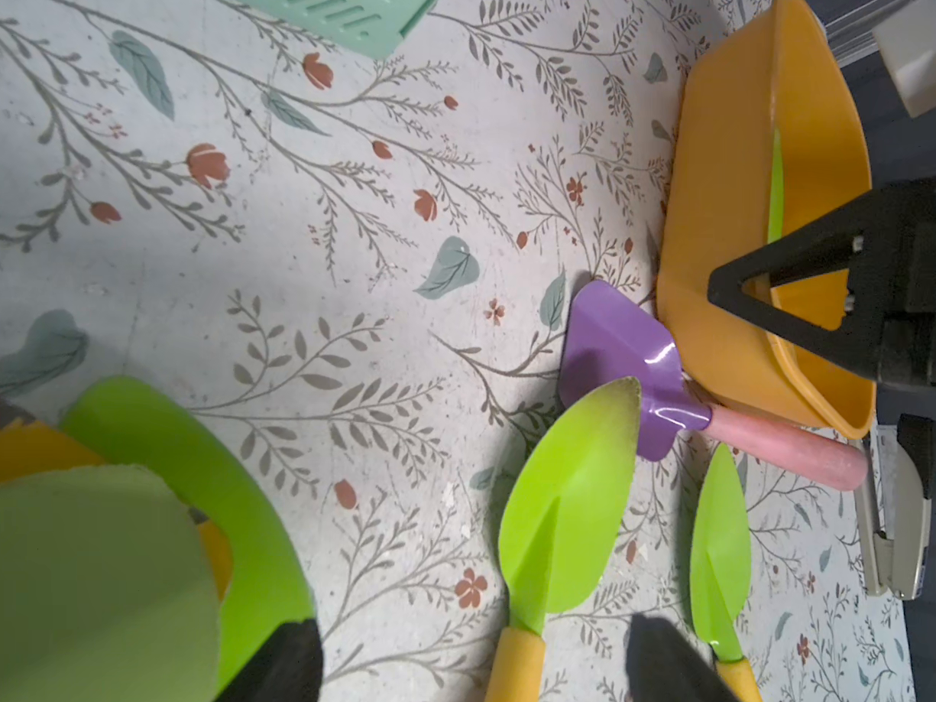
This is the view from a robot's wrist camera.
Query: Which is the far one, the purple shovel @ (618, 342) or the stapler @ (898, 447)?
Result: Of the purple shovel @ (618, 342) and the stapler @ (898, 447), the more distant from the viewpoint is the stapler.
